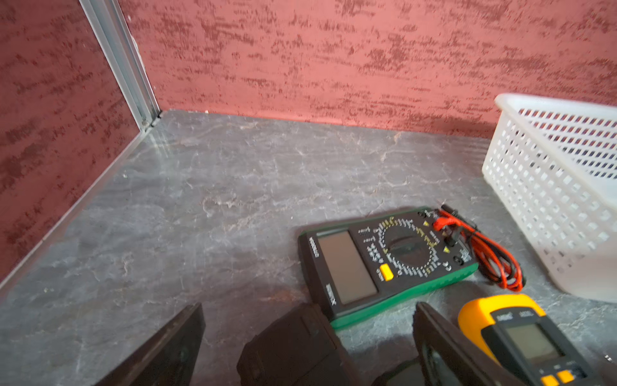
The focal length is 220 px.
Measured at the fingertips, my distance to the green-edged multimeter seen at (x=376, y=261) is 5.0 in.
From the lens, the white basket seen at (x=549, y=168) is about 8.8 in away.
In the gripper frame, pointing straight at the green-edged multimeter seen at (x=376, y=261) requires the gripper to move down.
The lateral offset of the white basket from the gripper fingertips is 9.9 in to the right.
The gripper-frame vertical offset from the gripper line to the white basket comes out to 0.3 in up.
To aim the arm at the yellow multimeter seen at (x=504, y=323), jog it 6.0 in to the right and 2.9 in down.
